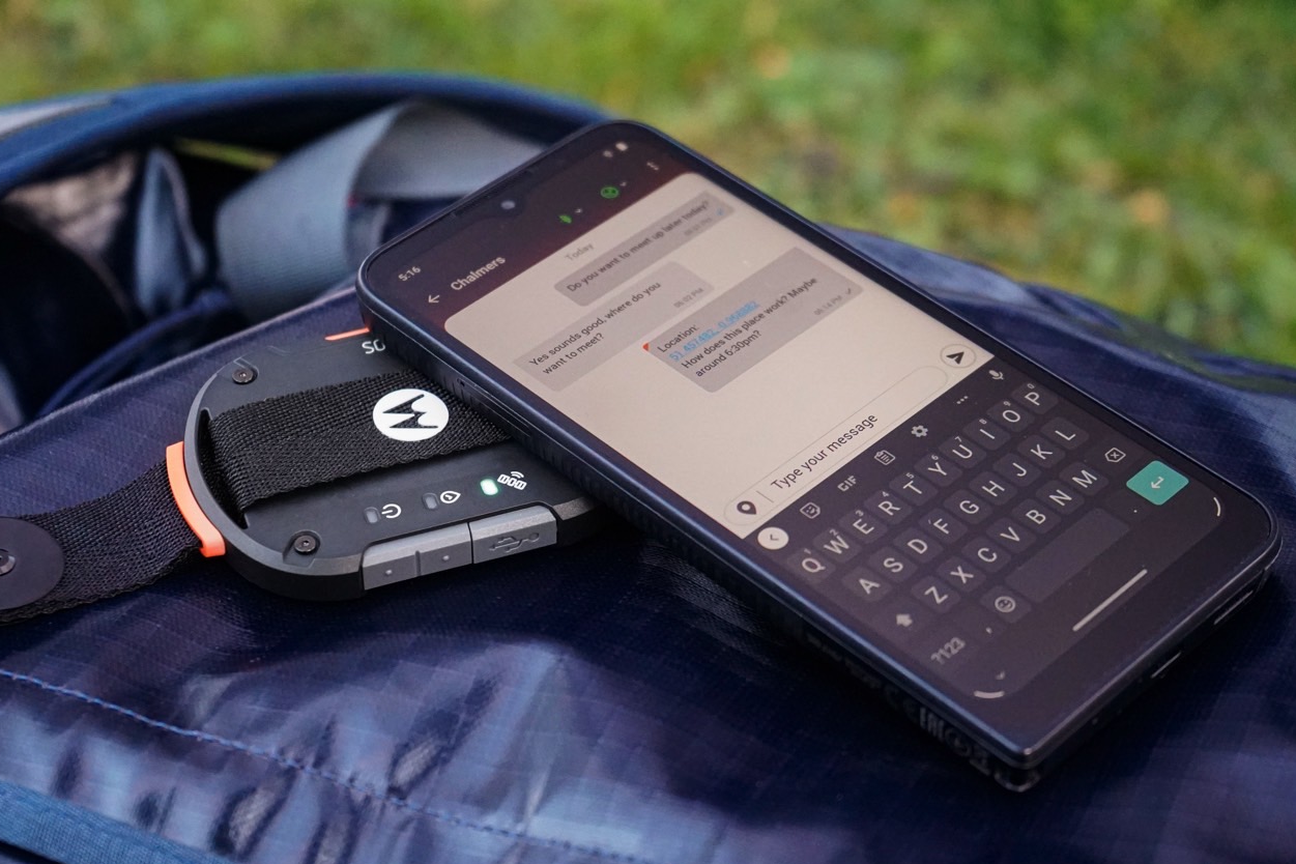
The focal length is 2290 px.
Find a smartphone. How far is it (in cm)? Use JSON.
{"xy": [823, 440], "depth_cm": 45.6}
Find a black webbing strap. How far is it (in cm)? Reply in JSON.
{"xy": [154, 512], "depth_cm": 45.4}
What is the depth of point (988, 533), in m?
0.44
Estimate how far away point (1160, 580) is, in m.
0.43
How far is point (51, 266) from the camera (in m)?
0.55
